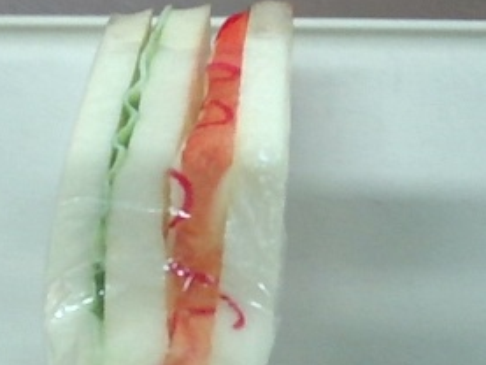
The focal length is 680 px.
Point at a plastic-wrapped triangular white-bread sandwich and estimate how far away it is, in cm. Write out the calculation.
Position in the image: (167, 227)
Opposite edges: (48, 292), (274, 304)
Span in the image = √((274 - 48)² + (304 - 292)²) = 226 px
Real span ≈ 4.0 cm
Depth = focal length · real span / span in the image = 680 · 4.0 / 226 = 12.0 cm
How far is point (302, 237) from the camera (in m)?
0.263
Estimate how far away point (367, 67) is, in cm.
25.4
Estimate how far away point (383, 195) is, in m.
0.260
